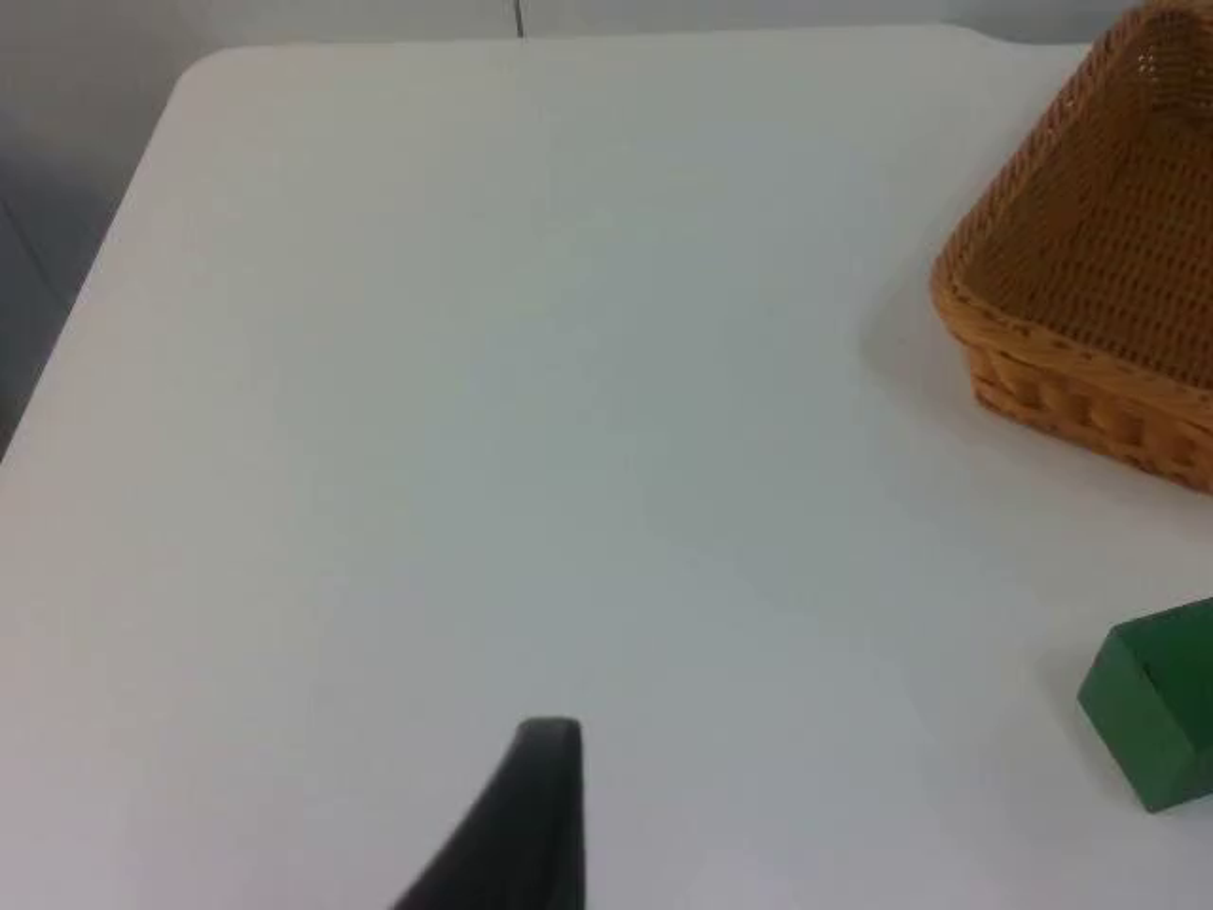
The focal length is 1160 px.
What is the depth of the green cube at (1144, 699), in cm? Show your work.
Physical span: about 6.8 cm
Opposite edges: (1144, 617), (1144, 808)
Span in pixels = 808 - 617 = 191 px
Depth = focal length * physical span / span in pixels = 1160 * 6.8 / 191 = 41.3 cm
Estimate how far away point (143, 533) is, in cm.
49.8
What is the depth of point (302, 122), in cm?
69.1
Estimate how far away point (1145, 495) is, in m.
0.488
